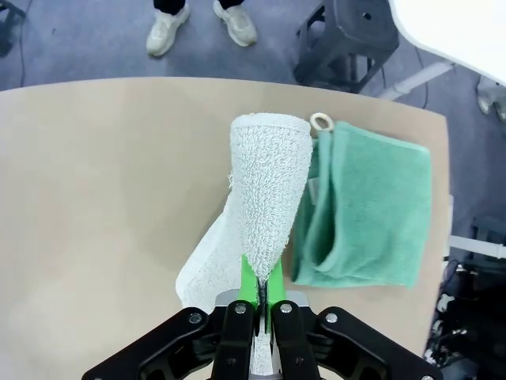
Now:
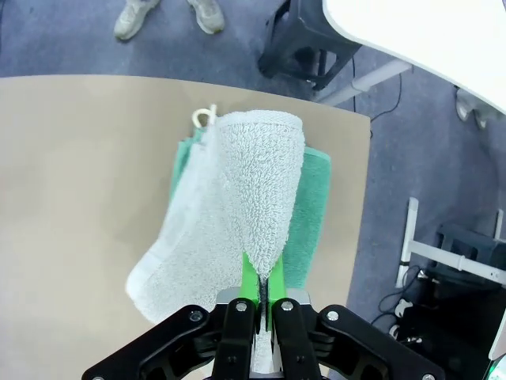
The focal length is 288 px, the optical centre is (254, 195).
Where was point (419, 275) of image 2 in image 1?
[457, 269]
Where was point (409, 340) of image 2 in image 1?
[454, 332]
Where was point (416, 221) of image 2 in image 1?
[452, 216]
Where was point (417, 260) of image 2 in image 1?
[456, 254]
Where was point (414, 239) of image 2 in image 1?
[452, 234]
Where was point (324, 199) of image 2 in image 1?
[428, 190]
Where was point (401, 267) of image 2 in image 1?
[442, 262]
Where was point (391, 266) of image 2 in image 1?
hidden
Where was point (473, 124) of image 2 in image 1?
[494, 117]
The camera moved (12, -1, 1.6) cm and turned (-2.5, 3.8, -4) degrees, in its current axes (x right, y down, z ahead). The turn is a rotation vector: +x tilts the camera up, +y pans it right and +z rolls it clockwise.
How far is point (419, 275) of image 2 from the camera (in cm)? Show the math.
Same point in image 1: (457, 269)
Lens distortion: too large to triangulate
Depth by eye ≈ 141.8 cm
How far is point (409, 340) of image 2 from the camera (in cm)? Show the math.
Same point in image 1: (454, 332)
Lens distortion: too large to triangulate
Depth by eye ≈ 118.3 cm
